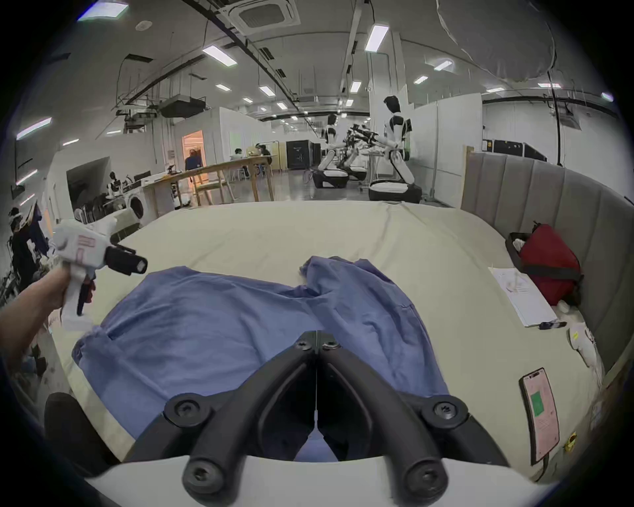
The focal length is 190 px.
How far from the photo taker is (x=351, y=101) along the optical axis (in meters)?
6.068

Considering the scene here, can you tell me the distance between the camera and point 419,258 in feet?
1.425

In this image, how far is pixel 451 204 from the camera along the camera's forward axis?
2311 mm

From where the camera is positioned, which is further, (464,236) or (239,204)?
(239,204)

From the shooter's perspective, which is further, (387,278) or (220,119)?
(220,119)

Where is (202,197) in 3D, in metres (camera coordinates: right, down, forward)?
(-2.339, -1.148, 3.254)

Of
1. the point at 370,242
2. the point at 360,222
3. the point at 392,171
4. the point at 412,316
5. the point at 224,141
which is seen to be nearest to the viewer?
the point at 412,316

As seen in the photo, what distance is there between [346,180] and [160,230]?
344.7 centimetres

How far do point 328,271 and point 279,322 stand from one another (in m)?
0.132

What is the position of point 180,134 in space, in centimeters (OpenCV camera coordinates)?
(-547.8, -477.4, 518.3)

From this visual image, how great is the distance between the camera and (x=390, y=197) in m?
2.181

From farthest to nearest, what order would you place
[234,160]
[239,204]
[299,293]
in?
[234,160], [239,204], [299,293]

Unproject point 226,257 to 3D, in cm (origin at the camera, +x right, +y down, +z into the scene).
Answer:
(-25.0, 1.1, 47.8)

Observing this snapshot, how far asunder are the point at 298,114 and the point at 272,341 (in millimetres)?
8545

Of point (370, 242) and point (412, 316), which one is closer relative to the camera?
point (412, 316)

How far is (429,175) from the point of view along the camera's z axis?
2740 mm

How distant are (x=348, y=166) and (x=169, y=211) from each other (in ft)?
13.207

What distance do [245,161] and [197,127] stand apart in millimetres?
6508

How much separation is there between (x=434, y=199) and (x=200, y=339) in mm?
3489

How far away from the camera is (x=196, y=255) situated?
1.629 ft

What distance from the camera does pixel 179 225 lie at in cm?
80.1

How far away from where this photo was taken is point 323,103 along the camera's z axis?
6.319m

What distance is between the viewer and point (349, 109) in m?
6.353
